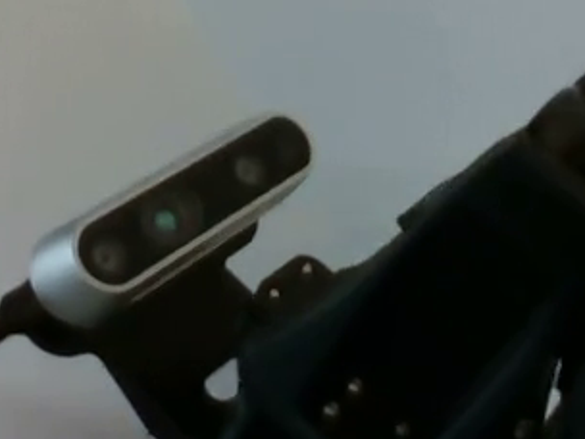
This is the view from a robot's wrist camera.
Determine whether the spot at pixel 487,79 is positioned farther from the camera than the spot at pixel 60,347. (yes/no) Yes
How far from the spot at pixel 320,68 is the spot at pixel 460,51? 0.138 metres
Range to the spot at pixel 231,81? 1.076 metres
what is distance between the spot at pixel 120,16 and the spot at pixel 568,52 0.386 metres
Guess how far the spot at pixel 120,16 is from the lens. 1.015 metres
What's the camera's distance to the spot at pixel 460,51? 0.936 metres
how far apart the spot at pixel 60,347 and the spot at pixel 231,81 0.751 metres
